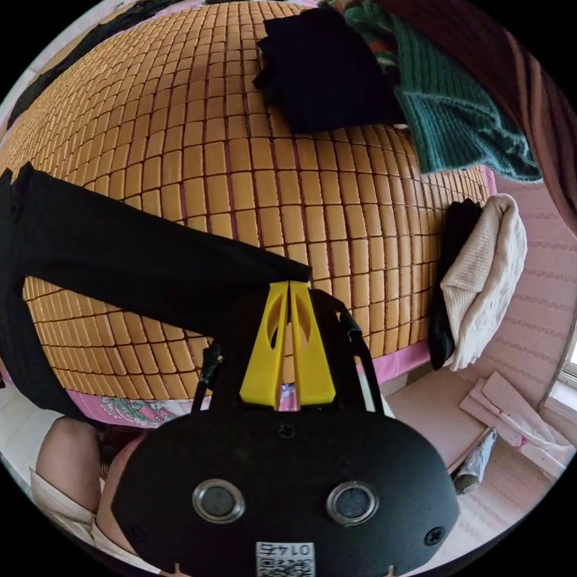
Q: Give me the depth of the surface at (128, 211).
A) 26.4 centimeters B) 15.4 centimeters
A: B) 15.4 centimeters
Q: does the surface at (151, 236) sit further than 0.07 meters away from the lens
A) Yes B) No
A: A) Yes
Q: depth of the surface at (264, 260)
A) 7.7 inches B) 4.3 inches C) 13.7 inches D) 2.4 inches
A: A) 7.7 inches
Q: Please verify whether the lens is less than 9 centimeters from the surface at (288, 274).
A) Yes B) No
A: B) No
